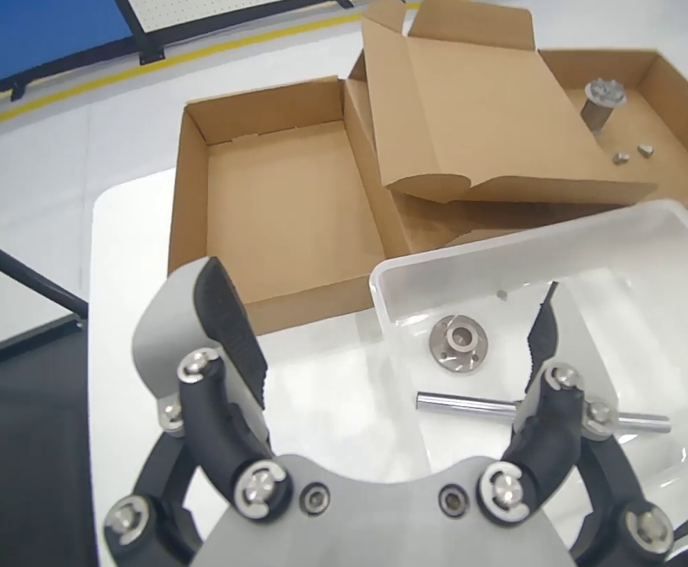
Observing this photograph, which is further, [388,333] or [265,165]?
[265,165]

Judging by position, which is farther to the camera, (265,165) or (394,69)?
(265,165)

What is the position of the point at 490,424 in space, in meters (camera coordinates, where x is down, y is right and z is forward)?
(0.127, 0.131, 0.289)

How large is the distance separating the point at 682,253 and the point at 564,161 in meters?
0.140

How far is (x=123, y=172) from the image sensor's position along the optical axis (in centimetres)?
138.4

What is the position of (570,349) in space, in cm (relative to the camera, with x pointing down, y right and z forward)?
(1.9, 6.3, 8.8)

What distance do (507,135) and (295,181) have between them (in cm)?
26.2

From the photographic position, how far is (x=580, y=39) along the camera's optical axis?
1.520 m

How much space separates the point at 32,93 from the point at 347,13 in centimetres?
176.4

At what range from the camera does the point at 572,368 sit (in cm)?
8.3

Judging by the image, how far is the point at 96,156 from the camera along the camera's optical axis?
1.451 m

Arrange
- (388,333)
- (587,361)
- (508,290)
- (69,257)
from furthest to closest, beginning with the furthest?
(69,257), (508,290), (388,333), (587,361)

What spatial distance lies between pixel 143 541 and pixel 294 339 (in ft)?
0.897

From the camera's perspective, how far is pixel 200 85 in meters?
1.569

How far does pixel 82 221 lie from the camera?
1311mm

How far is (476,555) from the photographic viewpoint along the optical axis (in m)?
0.054

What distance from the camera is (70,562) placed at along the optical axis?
0.431m

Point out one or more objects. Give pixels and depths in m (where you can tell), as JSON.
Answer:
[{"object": "steel rod", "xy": [476, 405], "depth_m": 0.285}, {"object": "round flange", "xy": [460, 342], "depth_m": 0.318}, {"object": "clear plastic tray", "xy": [521, 241]}]
